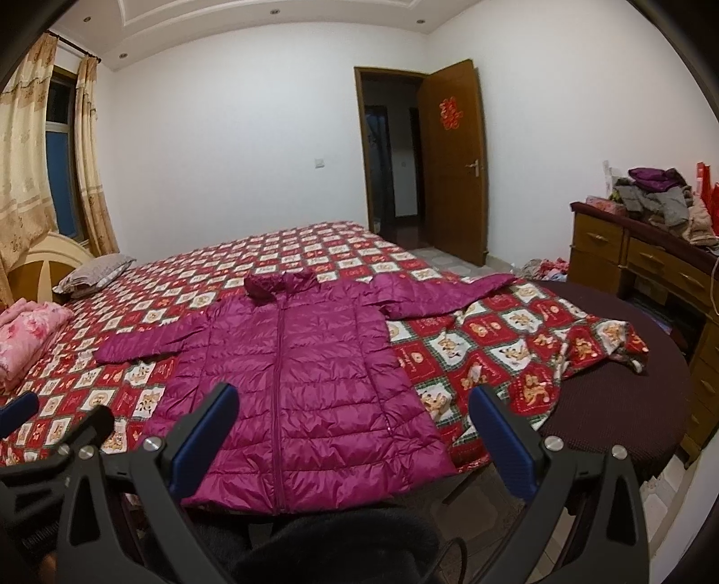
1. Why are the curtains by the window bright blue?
They're not; they're cream or beige.
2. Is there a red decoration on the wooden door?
Yes, a red decoration is stuck on the wooden door.
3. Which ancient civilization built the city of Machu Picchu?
Machu Picchu was built by the Inca civilization.
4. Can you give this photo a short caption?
A purple puffer jacket lies spread out in a bedroom, in front of two robotic grippers.
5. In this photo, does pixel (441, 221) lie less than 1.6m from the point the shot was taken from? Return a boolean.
false
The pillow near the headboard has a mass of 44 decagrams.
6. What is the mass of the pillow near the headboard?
The pillow has a mass of 44 decagrams.
